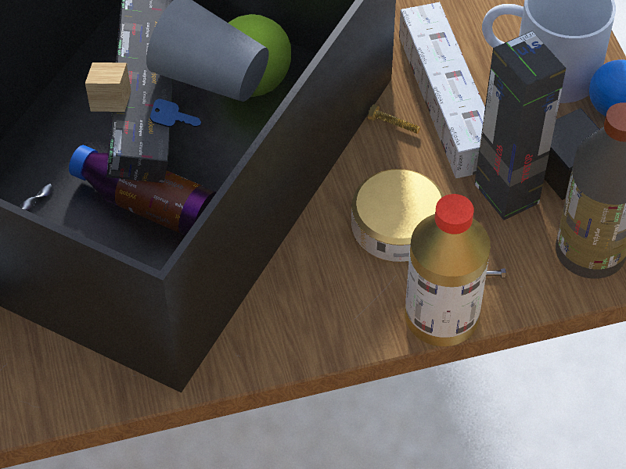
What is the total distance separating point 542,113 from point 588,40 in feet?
0.507

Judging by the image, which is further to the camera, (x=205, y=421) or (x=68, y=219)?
(x=205, y=421)

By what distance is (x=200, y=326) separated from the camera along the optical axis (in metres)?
1.200

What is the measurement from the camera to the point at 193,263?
112.9 cm

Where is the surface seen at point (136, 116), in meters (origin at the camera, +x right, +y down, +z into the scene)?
(-0.156, -0.105, 1.277)

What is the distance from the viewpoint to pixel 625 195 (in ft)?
3.899

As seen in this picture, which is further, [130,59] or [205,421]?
[205,421]

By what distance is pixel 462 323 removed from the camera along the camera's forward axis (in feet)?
4.009

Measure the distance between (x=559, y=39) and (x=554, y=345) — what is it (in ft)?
3.214

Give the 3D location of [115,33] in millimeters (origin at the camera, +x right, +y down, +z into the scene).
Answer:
(-199, -203, 1462)

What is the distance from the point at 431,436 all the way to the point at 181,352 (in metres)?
1.027

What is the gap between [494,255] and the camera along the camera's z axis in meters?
1.302

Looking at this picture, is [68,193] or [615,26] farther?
[615,26]

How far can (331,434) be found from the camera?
84.74 inches

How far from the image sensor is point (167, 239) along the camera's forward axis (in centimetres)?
131.1

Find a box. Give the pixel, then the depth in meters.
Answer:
[134, 125], 1.271 meters

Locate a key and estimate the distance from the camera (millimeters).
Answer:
(170, 114), 1277 millimeters

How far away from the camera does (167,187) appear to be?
1.287 metres

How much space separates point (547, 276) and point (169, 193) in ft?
1.128
